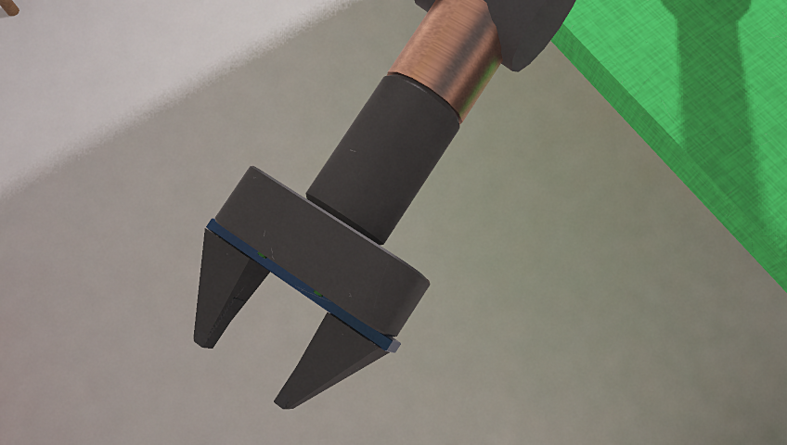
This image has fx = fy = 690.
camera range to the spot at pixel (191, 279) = 52.9 in
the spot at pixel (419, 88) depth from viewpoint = 12.8 in
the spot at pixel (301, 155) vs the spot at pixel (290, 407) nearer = The spot at pixel (290, 407)
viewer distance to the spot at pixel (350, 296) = 12.0 in
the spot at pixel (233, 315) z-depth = 13.6 in
